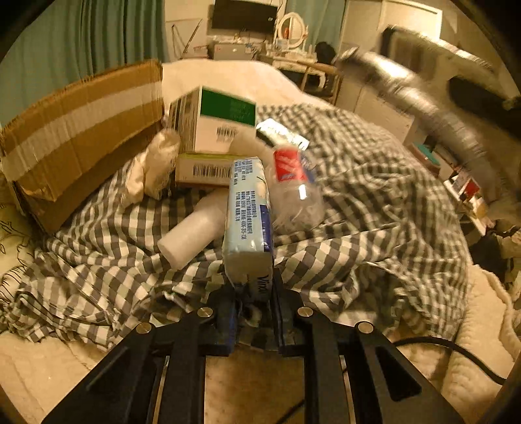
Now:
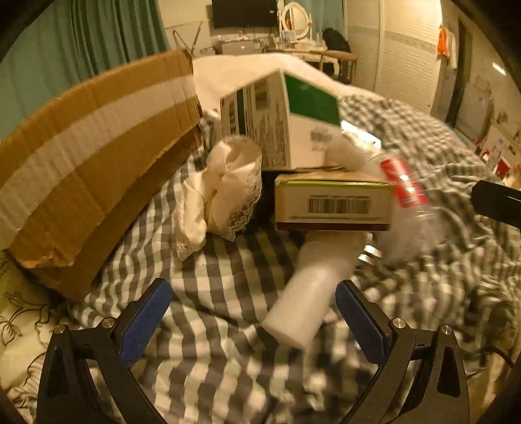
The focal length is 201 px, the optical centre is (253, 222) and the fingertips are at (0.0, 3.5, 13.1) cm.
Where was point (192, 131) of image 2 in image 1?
[154, 125]
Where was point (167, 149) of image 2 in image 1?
[131, 136]
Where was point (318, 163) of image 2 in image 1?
[223, 150]
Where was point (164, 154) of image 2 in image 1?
[129, 139]
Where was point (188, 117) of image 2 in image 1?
[152, 114]
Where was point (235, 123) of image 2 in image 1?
[174, 121]
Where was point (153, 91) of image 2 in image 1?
[128, 93]
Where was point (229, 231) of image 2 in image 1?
[155, 191]
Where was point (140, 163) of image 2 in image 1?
[111, 143]
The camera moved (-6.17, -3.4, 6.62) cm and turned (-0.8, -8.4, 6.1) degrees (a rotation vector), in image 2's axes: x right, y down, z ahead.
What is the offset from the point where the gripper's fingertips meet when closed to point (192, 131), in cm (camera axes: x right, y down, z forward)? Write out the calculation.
Match in image 1: (154, 125)
Lens distortion: too large to triangulate
Depth ≈ 23.7 cm
Right of the camera ≈ -8.1 cm
Down from the camera ≈ -12.0 cm
Offset = (right, down, depth) - fingertips = (-8.1, -12.0, 23.7) - (0.0, 3.5, 13.1) = (-8.1, -15.5, 10.6) cm
Would closing now pinch that exact spot? no
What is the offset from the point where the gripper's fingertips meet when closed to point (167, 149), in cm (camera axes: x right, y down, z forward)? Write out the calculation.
Match in image 1: (131, 136)
Lens distortion: too large to triangulate
Depth ≈ 19.7 cm
Right of the camera ≈ -9.5 cm
Down from the camera ≈ -8.1 cm
Offset = (right, down, depth) - fingertips = (-9.5, -8.1, 19.7) - (0.0, 3.5, 13.1) = (-9.5, -11.6, 6.6) cm
Would closing now pinch that exact spot? no
